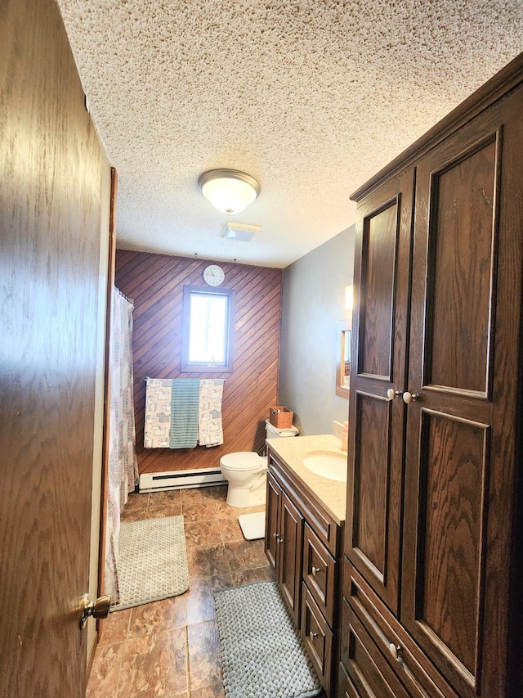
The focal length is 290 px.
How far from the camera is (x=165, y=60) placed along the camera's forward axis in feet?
3.13

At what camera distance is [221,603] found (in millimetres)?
1761

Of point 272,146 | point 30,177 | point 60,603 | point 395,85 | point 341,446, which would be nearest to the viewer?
point 30,177

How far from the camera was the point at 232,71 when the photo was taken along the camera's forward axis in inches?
38.5

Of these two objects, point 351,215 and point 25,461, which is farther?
point 351,215

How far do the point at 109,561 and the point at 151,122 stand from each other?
7.34 feet

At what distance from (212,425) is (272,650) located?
194cm

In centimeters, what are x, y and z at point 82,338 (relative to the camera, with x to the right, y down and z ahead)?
(-41, -2, 67)

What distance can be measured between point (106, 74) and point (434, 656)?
200cm

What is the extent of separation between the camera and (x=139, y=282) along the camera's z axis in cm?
307

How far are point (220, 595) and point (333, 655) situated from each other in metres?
0.88

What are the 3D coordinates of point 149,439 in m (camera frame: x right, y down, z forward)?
(-1.14, 0.91, 2.97)

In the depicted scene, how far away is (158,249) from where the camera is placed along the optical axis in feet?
9.73

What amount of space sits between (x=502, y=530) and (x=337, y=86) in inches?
53.8

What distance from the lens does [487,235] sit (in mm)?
662

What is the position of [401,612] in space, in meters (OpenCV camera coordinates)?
(0.40, 0.76, 0.84)

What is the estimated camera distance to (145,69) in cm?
99

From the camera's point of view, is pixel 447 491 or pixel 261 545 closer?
pixel 447 491

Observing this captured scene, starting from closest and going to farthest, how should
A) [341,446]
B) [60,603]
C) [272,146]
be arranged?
[60,603], [272,146], [341,446]

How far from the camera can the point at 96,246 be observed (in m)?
0.79

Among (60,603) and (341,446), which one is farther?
(341,446)

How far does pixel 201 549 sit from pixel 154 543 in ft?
1.19

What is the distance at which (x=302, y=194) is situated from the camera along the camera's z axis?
1792 millimetres
